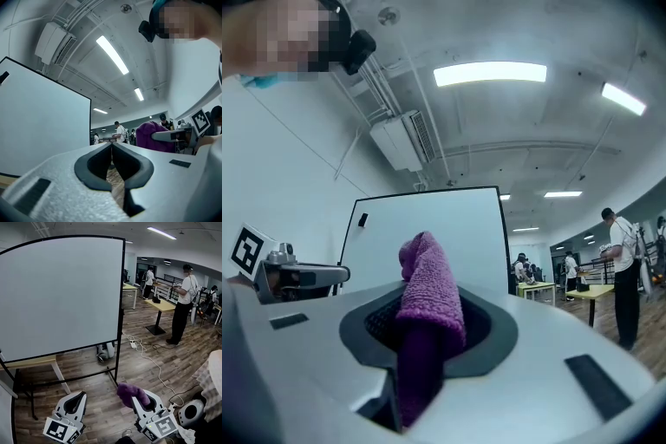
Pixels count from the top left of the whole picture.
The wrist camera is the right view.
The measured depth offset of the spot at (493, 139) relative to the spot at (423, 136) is 0.54m.
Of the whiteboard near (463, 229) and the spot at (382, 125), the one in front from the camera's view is the whiteboard near (463, 229).
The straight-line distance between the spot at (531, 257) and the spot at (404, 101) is 6.06m.
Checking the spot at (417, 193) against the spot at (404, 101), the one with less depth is the spot at (417, 193).
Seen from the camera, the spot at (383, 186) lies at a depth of 2.13m.
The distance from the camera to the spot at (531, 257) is 4.67m.
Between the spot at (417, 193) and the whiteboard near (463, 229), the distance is 0.44m.
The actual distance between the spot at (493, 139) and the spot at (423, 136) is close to 1.39m.
